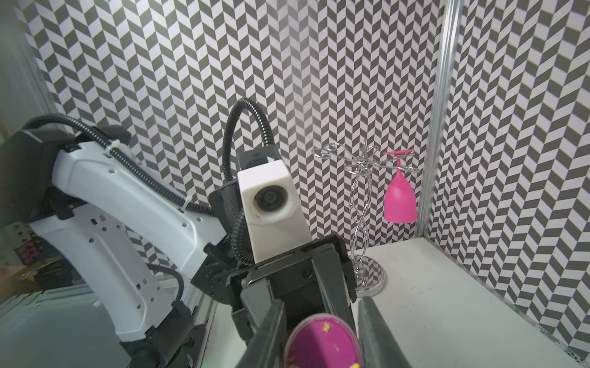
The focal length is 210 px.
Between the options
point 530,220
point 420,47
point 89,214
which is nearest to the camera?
point 89,214

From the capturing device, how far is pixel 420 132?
2.233ft

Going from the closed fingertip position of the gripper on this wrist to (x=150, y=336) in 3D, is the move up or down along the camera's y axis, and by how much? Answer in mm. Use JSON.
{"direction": "down", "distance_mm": 148}

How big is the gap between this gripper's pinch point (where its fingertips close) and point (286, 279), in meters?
0.067

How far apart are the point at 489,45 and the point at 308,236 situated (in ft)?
2.135

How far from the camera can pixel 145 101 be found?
0.497 metres

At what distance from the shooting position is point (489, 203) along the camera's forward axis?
0.534 metres

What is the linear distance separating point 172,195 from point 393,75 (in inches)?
25.01

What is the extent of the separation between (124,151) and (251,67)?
37.9cm

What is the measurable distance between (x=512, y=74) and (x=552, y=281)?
1.376 feet

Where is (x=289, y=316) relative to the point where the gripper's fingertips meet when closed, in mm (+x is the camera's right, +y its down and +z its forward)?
(-21, 38, 64)

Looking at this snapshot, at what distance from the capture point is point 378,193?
0.708 meters

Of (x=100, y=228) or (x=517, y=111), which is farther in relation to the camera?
(x=517, y=111)

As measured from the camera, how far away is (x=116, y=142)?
0.247 m

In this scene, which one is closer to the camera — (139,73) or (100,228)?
(100,228)

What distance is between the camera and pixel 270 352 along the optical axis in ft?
0.215

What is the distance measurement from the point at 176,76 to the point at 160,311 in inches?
18.75

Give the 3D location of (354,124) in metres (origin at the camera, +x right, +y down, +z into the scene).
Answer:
(0.137, -0.193, 0.628)

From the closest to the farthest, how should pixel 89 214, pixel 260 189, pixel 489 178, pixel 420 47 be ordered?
pixel 260 189, pixel 89 214, pixel 489 178, pixel 420 47

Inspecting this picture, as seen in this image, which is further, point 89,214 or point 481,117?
point 481,117

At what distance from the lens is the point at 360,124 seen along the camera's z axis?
0.631 m

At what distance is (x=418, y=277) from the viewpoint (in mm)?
616

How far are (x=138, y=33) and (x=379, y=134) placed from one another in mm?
654

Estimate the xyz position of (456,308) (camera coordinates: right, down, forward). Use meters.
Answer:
(0.368, 0.272, 0.518)

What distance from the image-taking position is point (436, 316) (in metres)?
0.497

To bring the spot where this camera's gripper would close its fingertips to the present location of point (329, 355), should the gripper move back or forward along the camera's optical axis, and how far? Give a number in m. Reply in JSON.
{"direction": "back", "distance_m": 0.021}

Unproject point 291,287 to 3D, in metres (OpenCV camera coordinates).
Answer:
(-0.014, 0.068, 0.158)
